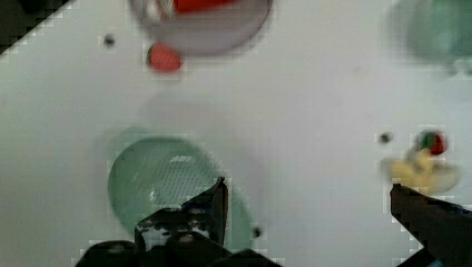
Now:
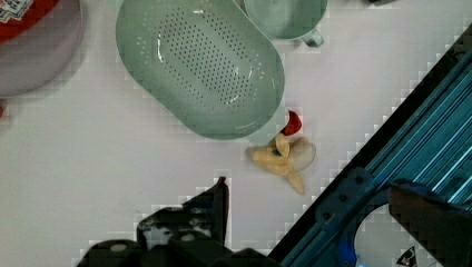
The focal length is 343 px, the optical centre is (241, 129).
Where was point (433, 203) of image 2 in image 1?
on the gripper
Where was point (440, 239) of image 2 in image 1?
on the gripper
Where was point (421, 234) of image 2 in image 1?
on the gripper
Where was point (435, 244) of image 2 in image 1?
on the gripper
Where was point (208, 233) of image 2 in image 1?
on the gripper
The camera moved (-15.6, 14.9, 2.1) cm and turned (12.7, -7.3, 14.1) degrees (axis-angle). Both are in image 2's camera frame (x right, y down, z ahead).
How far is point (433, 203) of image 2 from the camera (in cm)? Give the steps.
In image 1: it moves with the camera, so can't triangulate
Depth by eye ≈ 13.8 cm
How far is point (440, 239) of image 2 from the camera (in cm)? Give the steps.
In image 1: it moves with the camera, so can't triangulate
Depth by eye ≈ 13.1 cm
